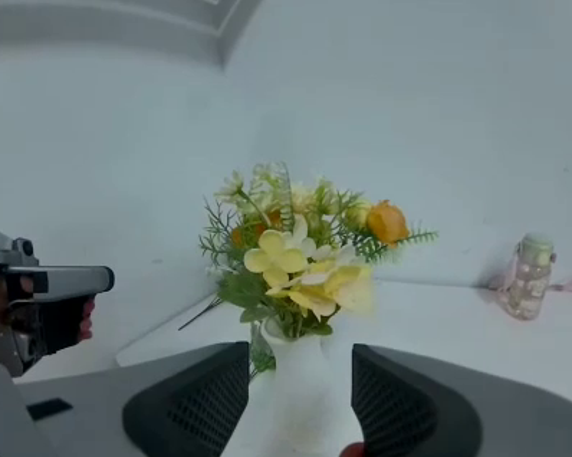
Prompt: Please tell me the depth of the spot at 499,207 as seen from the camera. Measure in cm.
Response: 39.3

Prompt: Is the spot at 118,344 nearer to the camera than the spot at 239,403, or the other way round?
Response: spot at 239,403

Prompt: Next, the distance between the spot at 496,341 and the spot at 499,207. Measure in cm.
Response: 31.8

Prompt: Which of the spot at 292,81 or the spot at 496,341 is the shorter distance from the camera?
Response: spot at 496,341

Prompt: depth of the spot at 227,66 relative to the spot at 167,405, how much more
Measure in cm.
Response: 69.1

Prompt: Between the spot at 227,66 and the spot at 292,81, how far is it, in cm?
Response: 32.3

